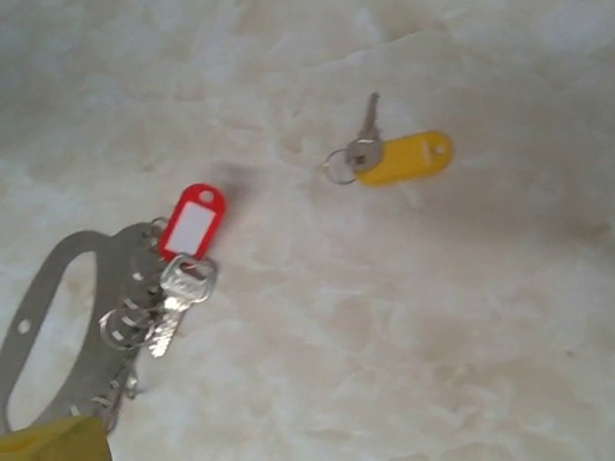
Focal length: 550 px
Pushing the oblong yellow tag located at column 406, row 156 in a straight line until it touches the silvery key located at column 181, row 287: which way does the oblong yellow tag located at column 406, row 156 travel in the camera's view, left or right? left
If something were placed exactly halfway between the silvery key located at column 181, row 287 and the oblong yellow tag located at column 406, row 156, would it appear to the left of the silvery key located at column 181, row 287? no
